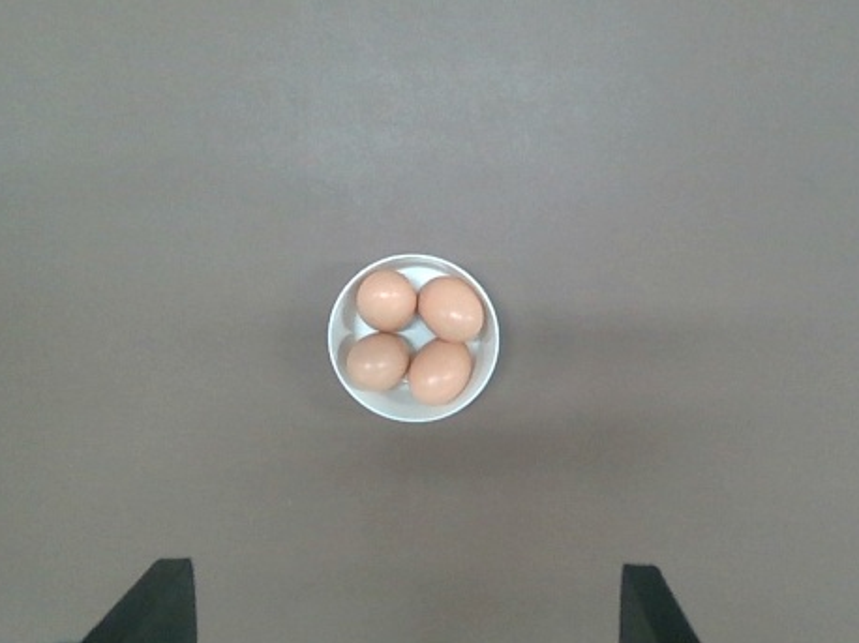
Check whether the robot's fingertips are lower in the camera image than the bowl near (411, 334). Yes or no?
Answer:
Yes
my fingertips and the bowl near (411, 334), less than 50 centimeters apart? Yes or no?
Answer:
Yes
